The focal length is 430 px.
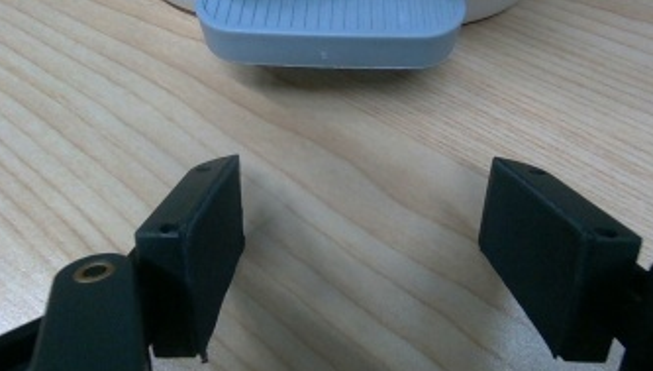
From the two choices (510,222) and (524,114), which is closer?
(510,222)

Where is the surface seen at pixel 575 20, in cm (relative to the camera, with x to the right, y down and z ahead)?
(8.6, -5.7, 14.6)

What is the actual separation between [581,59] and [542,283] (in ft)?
0.319

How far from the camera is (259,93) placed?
0.427 feet

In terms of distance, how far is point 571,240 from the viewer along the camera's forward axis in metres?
0.067

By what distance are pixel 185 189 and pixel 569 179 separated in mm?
100

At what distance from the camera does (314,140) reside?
122 millimetres

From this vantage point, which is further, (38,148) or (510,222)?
(38,148)

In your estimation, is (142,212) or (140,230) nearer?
(140,230)

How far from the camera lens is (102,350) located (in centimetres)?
4.9

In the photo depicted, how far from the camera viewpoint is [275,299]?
102mm

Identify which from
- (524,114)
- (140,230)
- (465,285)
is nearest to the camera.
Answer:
(140,230)

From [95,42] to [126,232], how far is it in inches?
2.86

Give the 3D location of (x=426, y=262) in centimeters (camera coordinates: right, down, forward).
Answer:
(2.5, 1.9, 10.6)

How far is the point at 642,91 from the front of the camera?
13.1cm

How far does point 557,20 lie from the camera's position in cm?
14.6

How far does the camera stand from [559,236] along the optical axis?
6.9cm

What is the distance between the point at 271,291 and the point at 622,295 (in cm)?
6.9

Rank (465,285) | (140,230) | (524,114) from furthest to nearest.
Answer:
(524,114) → (465,285) → (140,230)

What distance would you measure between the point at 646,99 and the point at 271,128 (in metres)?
0.115

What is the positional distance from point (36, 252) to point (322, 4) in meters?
0.095

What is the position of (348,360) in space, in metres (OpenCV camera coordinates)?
(0.005, 0.038, 0.095)

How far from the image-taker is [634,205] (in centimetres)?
11.3
